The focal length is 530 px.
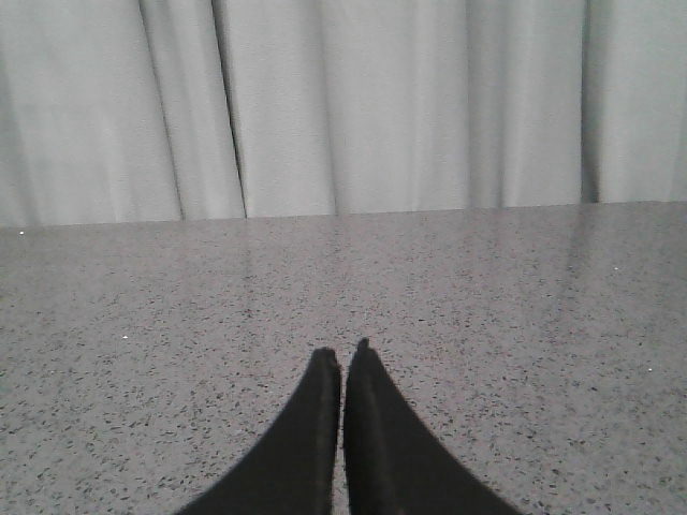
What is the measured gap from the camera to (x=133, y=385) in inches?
11.92

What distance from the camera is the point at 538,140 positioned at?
1.943ft

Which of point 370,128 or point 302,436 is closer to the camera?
point 302,436

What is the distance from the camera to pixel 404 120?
0.60m

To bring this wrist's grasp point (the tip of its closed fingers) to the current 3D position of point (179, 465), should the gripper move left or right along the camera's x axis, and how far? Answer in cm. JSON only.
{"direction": "left", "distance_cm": 7.4}

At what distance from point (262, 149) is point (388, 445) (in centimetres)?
53.5

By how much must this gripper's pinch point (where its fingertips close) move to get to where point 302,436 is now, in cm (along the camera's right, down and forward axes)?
(-0.6, -0.3, -3.8)

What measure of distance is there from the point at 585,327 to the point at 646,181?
35.1 cm

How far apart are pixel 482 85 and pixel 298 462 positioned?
1.902 feet

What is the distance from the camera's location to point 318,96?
0.58 metres

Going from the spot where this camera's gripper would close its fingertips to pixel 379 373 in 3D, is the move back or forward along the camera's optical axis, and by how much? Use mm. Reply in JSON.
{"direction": "back", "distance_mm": 17}

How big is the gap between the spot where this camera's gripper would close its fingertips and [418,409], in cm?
17.1

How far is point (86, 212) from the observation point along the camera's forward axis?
60.8cm

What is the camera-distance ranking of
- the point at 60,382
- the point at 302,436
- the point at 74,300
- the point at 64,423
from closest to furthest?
the point at 302,436
the point at 64,423
the point at 60,382
the point at 74,300

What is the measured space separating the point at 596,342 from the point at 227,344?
23.2 cm

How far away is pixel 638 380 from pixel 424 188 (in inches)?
13.61

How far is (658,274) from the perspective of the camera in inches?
16.93

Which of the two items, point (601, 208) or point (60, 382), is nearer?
point (60, 382)

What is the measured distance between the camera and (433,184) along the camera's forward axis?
602 mm

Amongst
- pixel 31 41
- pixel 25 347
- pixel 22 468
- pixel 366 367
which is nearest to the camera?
pixel 366 367

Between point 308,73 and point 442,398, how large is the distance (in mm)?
398

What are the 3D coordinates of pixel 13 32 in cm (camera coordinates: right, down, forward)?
(-34.1, -21.0, 54.9)

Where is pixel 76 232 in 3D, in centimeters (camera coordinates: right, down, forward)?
(-29.1, -0.4, 58.1)

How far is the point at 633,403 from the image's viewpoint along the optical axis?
0.899ft

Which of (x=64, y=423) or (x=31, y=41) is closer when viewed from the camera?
(x=64, y=423)

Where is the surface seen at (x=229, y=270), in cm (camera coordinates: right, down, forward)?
(-10.1, 3.0, 46.3)

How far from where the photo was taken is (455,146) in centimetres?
59.0
